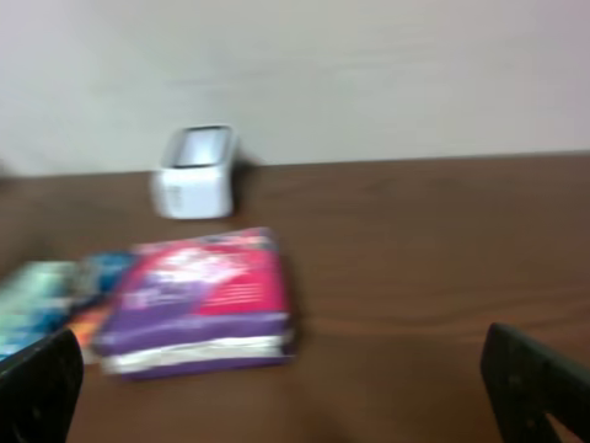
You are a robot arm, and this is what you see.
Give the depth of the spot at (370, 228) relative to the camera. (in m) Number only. 0.444
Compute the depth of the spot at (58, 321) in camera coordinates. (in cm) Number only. 30.2
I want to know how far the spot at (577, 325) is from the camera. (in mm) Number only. 302
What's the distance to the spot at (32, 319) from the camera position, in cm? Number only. 30.5
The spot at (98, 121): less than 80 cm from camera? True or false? true
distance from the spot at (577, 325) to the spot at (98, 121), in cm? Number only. 65.7
